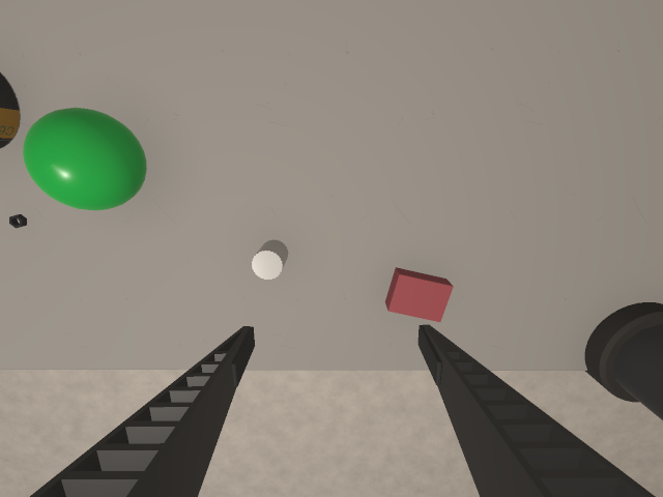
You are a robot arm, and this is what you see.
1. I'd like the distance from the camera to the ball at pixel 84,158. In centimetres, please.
19
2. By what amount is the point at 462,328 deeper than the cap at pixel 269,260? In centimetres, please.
5
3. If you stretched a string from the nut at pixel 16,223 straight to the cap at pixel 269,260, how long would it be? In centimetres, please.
21
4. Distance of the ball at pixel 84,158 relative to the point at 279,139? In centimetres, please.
12
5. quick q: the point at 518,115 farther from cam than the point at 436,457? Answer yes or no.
no
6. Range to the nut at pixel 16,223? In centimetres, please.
27
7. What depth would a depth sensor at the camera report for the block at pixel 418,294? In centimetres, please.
27
